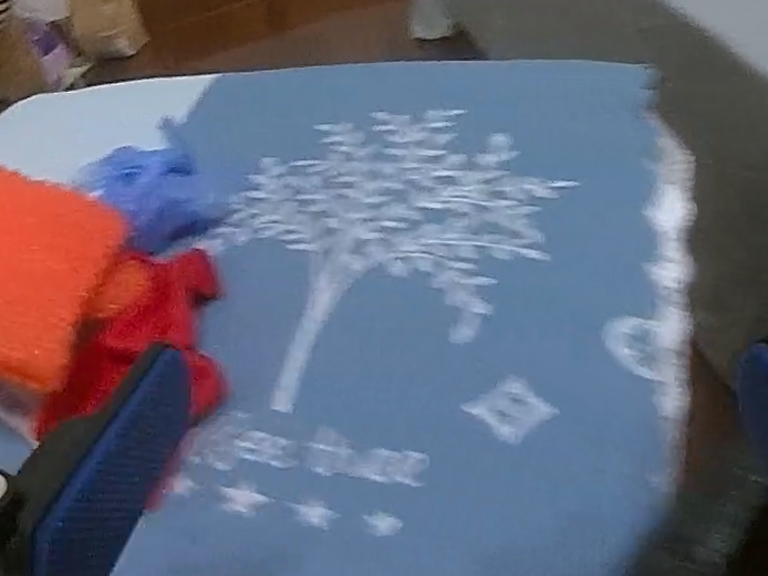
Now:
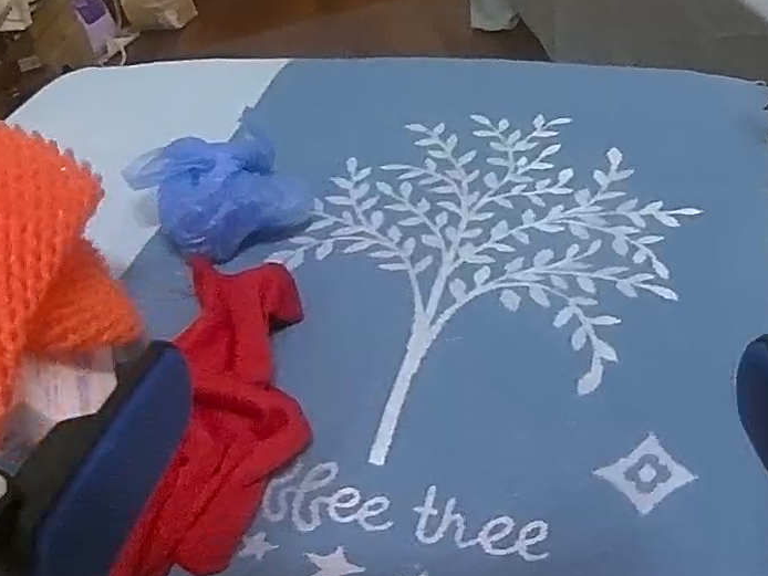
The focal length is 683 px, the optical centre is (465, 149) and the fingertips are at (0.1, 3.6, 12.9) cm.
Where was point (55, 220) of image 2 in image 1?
[27, 232]
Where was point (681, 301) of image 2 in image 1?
[552, 262]
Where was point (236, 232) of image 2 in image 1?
[164, 226]
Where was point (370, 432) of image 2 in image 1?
[277, 385]
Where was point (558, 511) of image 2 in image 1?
[433, 443]
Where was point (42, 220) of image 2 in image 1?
[17, 234]
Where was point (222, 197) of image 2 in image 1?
[152, 196]
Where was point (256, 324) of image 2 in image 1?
[181, 302]
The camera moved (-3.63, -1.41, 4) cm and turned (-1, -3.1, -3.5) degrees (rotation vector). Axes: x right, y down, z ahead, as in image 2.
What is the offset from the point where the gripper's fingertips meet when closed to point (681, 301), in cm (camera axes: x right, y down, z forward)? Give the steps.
In image 1: (552, 262)
Lens distortion: too large to triangulate
Depth ≈ 27.0 cm
Right of the camera ≈ 9.0 cm
Down from the camera ≈ 6.4 cm
From the fingertips = (right, down, depth) - fingertips = (9.0, 6.4, 27.0) - (0.1, 3.6, 12.9) = (8.9, 2.8, 14.1) cm
If I closed now, would that point be between the fingertips? no
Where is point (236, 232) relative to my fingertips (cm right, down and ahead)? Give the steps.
In image 1: (164, 226)
Lens distortion: noticeable, but triangulation still works here
Without the rotation = (164, 226) rotated by (1, 3.1, 3.5) degrees = (204, 195)
Disparity in y = 195 - 232 = -37 px
Pixels from centre = 195 - 149 = 46 px
Depth = (focal length * move down - pixels from centre * move ahead) / disparity = (683 * (-1.41) - 46 * 4) / (-37) = (-963.03 - 184) / (-37) = -1147.03 / (-37) = 31.0 cm
Right of the camera ≈ -11.0 cm
Down from the camera ≈ 4.0 cm
From the fingertips = (right, down, depth) - fingertips = (-11.0, 4.0, 31.0) - (0.1, 3.6, 12.9) = (-11.1, 0.4, 18.1) cm
If I closed now, would that point be between the fingertips? no
